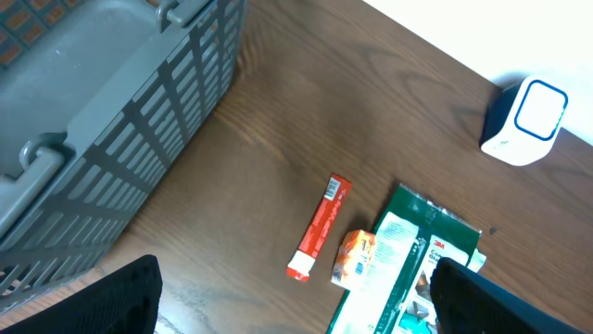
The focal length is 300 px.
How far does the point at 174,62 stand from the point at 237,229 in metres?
0.250

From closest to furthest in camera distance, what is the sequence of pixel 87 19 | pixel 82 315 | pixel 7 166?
pixel 82 315 → pixel 7 166 → pixel 87 19

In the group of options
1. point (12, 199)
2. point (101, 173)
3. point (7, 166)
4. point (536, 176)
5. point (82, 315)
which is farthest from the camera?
point (536, 176)

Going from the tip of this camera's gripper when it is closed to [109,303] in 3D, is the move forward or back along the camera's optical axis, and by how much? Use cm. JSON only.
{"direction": "back", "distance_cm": 2.5}

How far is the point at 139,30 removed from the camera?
446 mm

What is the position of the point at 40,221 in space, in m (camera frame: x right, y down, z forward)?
(-0.161, 0.034, 0.186)

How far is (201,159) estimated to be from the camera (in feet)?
1.401

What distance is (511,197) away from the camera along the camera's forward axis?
20.00 inches

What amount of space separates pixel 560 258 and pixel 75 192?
0.669 meters

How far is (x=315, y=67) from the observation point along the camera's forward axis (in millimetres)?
501

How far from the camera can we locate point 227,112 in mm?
452

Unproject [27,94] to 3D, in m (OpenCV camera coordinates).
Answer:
(-0.359, -0.097, 0.394)

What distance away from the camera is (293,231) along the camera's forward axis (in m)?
0.425

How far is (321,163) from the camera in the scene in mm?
459

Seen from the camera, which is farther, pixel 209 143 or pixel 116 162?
pixel 209 143

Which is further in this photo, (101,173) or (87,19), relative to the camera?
(87,19)

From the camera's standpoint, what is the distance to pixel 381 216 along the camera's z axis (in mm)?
455

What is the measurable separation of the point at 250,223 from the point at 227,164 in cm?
9.0

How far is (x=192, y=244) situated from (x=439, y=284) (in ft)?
1.190

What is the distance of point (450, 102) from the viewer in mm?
535

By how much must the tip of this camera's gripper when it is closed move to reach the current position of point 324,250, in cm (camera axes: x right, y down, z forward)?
(3.8, 8.5, 33.1)

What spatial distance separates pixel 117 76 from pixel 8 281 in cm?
15.3

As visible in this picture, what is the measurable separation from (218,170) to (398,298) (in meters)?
0.302

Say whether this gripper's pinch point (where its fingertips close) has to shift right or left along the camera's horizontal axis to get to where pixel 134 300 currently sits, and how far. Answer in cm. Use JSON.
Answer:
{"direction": "left", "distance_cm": 4.3}

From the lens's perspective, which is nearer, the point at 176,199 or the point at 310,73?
the point at 176,199

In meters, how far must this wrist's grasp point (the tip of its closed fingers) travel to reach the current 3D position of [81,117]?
0.175

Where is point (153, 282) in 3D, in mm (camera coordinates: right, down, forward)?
(-44, 35, 91)
